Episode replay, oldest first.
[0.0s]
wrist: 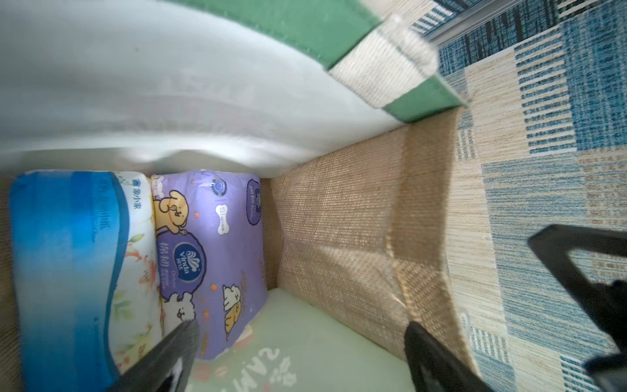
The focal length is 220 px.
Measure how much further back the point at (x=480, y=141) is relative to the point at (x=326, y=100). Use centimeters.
37.8 centimetres more distance.
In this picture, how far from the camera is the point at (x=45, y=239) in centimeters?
Maybe 11.7 centimetres.
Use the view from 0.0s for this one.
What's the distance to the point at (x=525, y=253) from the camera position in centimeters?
Around 46.6 centimetres.
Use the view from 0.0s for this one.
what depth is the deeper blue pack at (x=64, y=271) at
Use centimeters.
Approximately 12.1 centimetres.
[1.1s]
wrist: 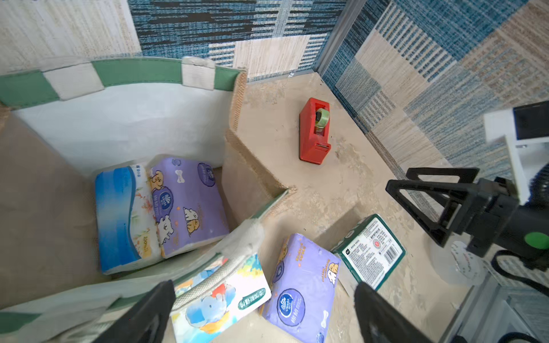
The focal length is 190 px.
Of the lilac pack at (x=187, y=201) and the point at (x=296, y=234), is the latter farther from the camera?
Yes
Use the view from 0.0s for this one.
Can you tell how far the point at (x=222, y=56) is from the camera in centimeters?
The depth is 7.9 centimetres.
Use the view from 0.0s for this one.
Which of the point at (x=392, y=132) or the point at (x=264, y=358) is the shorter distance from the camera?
The closer one is the point at (x=392, y=132).
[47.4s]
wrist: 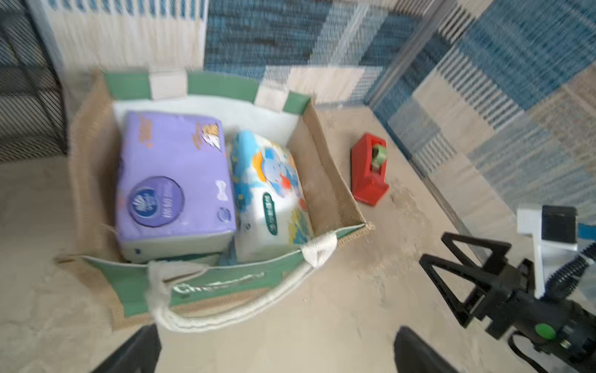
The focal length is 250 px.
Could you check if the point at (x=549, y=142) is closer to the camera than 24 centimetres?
No
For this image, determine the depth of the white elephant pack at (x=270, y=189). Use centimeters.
The white elephant pack at (x=270, y=189) sits about 29.2 centimetres away.
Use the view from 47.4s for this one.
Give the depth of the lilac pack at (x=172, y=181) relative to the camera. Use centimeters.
23.1 centimetres from the camera.
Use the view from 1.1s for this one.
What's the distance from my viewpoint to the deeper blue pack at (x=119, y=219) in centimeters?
The camera is 26.4 centimetres from the deeper blue pack at (x=119, y=219).
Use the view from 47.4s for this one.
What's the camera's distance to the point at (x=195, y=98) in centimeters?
Close to 28.6 centimetres.
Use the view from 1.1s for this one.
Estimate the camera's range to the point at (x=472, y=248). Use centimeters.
About 20.8 centimetres.
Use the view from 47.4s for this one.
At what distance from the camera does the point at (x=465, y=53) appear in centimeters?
Depth: 61.4 centimetres.
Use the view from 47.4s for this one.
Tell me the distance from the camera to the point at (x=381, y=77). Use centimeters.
79.5 centimetres from the camera.
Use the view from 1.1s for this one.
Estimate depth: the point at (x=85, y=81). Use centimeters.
The point at (x=85, y=81) sits about 20.0 centimetres away.
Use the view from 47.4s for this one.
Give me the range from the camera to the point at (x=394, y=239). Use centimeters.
55.3 centimetres or so.
